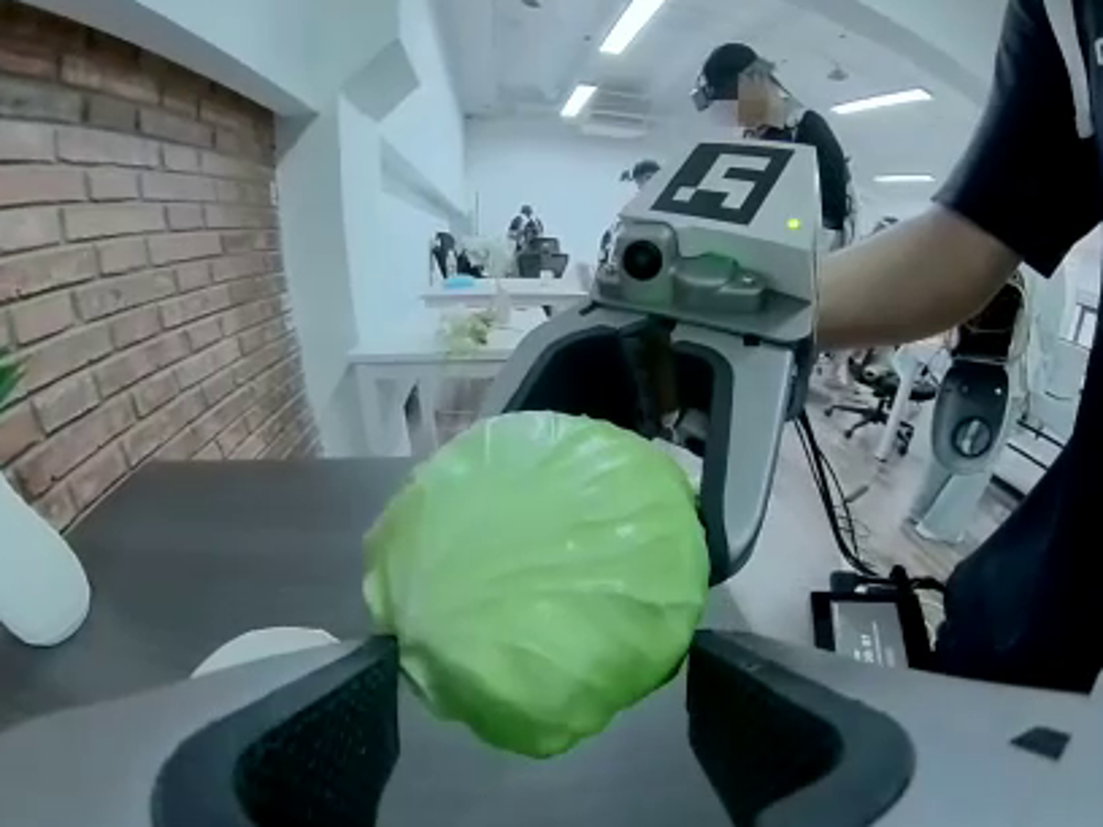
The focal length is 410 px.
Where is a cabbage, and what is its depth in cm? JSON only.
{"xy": [536, 568], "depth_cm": 7.5}
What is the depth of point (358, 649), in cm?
7.1
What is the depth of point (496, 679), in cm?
6.9
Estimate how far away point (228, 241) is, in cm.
73.8
